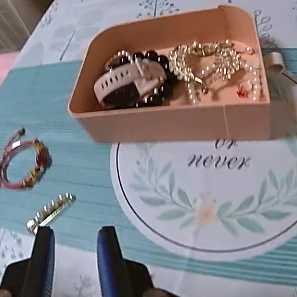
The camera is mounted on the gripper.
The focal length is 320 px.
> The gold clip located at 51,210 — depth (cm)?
28.1 cm.
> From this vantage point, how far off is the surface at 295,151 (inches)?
9.7 in.
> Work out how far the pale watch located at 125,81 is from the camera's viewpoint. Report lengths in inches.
11.0 in.
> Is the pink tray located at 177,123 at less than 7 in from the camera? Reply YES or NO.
NO.
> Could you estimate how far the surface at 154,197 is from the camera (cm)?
26.3 cm.
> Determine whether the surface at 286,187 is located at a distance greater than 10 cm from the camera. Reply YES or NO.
YES.
